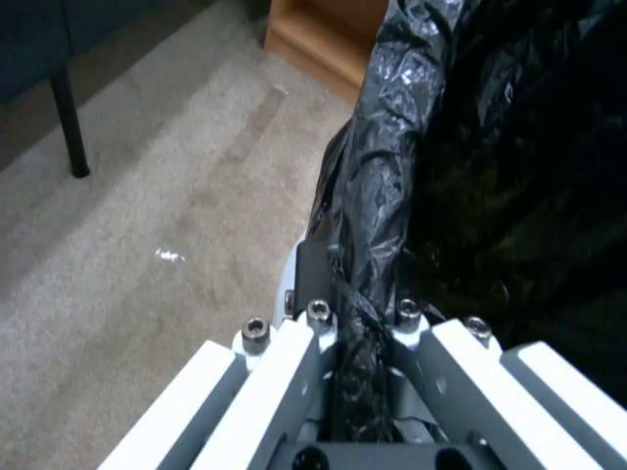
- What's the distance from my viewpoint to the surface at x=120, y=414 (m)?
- approximately 0.441 m
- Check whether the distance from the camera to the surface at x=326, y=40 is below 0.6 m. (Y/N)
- N
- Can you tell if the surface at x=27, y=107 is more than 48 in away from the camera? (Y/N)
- N
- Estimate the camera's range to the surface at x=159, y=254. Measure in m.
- approximately 0.572 m
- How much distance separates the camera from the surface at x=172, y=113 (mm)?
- approximately 756 mm
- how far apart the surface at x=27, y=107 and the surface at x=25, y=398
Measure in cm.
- approximately 45.4 cm
